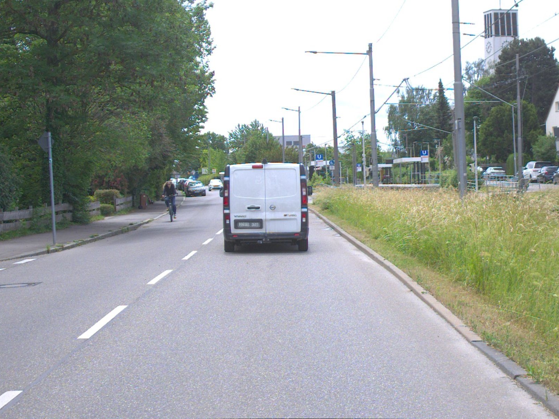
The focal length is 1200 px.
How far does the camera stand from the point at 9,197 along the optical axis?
37.0m

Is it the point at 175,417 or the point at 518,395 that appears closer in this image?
the point at 175,417

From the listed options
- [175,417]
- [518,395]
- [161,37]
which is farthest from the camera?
[161,37]

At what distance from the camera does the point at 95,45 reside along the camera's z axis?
4533cm

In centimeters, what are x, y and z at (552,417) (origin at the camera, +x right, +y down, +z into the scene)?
(177, 134, 773)

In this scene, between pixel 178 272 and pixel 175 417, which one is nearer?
pixel 175 417

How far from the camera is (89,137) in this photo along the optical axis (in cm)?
4376

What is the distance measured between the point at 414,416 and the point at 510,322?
458cm

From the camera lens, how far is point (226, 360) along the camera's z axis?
10114mm

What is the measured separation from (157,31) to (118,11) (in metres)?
3.37

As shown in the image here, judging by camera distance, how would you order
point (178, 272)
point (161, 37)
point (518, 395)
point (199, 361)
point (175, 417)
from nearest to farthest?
point (175, 417) → point (518, 395) → point (199, 361) → point (178, 272) → point (161, 37)

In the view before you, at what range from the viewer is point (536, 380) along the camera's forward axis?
8.90 metres

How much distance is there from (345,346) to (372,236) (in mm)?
18850

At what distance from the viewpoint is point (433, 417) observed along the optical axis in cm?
773

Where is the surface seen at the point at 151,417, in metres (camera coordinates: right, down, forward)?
(-0.83, 1.34, 7.78)

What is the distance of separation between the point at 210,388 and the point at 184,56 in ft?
111

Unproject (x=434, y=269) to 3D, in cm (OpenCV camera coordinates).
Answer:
(243, 93, 1874)

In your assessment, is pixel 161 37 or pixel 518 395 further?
pixel 161 37

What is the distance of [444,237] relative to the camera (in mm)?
18616

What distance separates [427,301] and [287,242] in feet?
37.0

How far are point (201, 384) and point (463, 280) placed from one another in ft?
25.9

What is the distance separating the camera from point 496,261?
14580 mm

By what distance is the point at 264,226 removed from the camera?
81.8ft
